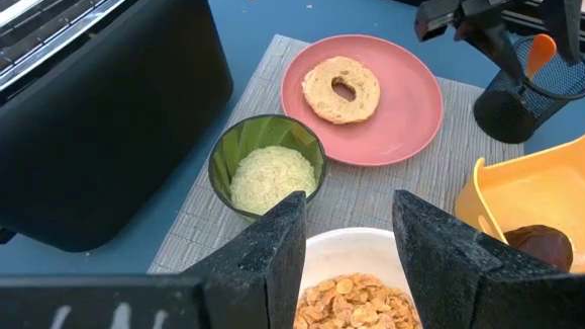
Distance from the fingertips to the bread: 33.6 centimetres.
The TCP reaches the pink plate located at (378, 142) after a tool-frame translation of 5.2 centimetres right, 7.1 centimetres down and 27.9 centimetres forward.
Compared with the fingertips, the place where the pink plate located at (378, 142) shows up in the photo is higher.
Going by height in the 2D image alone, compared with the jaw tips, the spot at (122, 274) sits lower.
